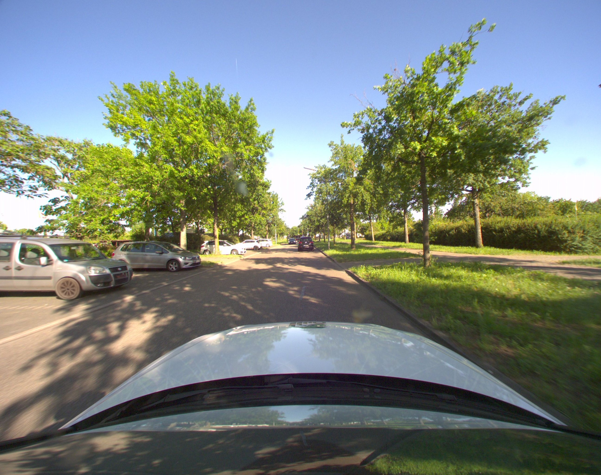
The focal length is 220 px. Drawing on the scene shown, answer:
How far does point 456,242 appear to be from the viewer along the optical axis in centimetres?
2178

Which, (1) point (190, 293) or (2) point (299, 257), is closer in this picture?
(1) point (190, 293)

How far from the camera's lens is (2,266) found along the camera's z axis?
6.39 meters

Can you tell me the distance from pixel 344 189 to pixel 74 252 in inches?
712

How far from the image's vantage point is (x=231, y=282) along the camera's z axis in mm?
7941

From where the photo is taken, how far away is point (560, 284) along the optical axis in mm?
5015

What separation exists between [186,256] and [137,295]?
5.09m

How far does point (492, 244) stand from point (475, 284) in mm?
15472

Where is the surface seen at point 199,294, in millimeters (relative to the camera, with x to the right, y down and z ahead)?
(-3041, 1658, 6520)

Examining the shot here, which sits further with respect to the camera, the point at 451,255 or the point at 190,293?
the point at 451,255

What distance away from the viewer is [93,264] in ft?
22.2

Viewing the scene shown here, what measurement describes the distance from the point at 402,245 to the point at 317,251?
8.57m

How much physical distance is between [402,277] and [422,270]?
138cm

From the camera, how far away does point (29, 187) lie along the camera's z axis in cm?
1190

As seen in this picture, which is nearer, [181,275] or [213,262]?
[181,275]

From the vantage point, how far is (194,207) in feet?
75.7

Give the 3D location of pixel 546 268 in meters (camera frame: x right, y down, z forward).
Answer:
(8.00, 1.06, 7.44)

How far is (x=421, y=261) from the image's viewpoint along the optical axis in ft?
28.7

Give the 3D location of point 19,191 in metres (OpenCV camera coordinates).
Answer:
(-15.23, -2.35, 12.01)

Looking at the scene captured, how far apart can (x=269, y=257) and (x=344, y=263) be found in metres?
7.17

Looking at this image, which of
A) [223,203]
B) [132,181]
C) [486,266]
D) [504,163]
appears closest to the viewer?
[504,163]

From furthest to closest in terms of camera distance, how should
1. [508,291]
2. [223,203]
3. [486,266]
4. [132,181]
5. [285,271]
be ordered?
[223,203] > [132,181] > [285,271] > [486,266] > [508,291]

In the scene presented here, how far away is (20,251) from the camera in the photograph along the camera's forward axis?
21.0 feet
